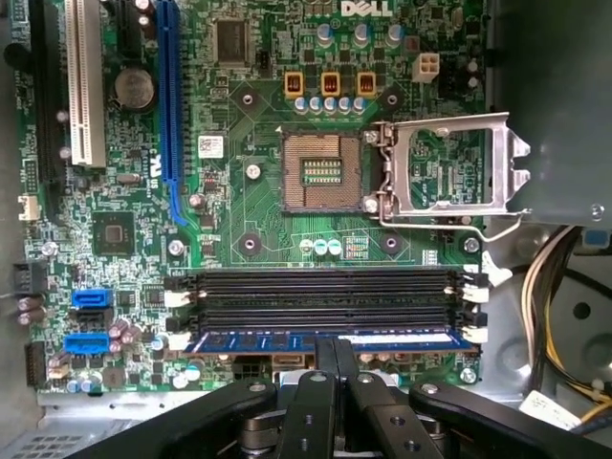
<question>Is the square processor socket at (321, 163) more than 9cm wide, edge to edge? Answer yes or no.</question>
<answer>No.</answer>
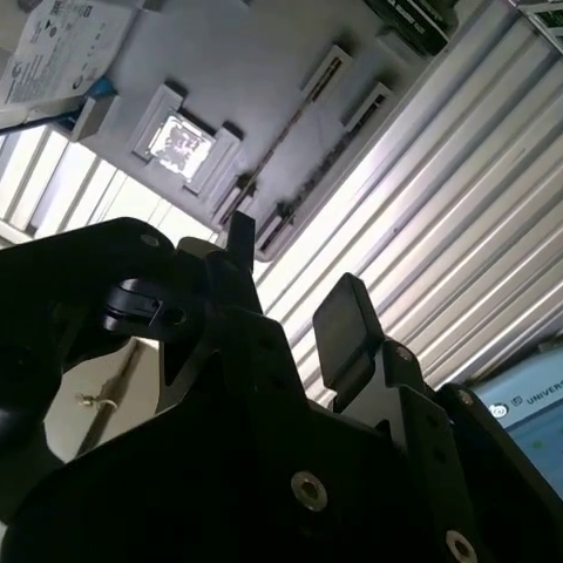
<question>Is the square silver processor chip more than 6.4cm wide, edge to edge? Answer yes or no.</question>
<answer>No.</answer>
